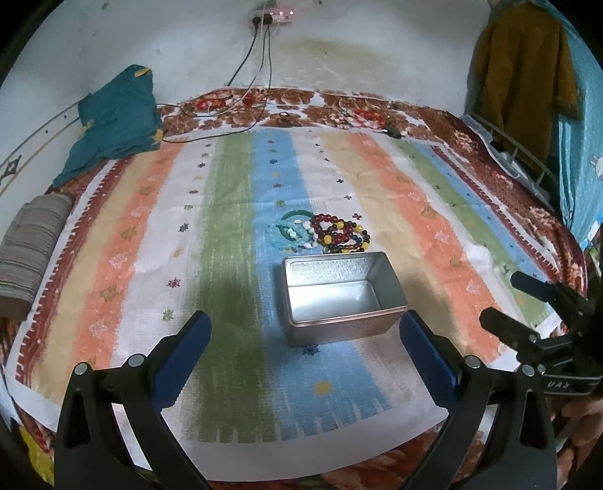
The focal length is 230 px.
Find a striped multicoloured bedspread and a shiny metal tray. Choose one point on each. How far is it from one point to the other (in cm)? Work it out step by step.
Striped multicoloured bedspread: pixel (166, 237), depth ≈ 35.9 cm
Shiny metal tray: pixel (342, 296), depth ≈ 32.5 cm
Gap in the image plane ≈ 31.3 cm
Depth gap = 35.9 - 32.5 = 3.4 cm
Total distance = √(gap in the image plane² + depth gap²) = √(31.3² + 3.4²) = 31.5 cm
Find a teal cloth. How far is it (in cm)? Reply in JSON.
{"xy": [130, 116], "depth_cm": 56.6}
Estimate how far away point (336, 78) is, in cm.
84.9
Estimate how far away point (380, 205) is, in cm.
47.2
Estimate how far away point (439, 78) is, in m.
0.84
